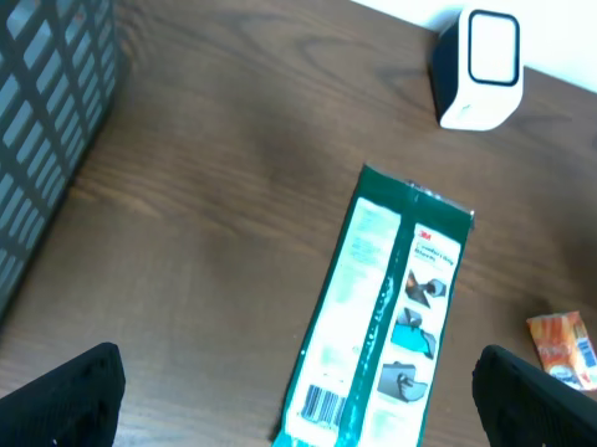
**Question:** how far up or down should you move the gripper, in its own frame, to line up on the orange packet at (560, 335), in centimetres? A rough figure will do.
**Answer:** 21 down

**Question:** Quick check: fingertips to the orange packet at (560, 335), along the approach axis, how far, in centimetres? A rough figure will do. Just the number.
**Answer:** 25

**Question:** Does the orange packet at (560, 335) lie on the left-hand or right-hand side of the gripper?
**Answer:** right

